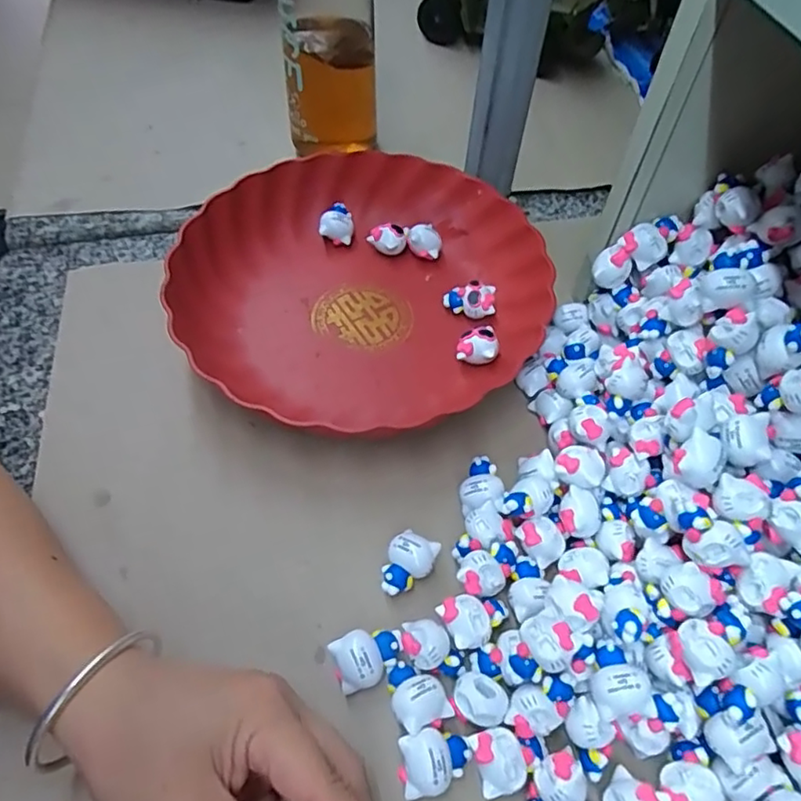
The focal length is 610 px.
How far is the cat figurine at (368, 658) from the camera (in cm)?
29.4
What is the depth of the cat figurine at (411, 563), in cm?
31.9
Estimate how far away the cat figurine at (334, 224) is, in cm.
47.3
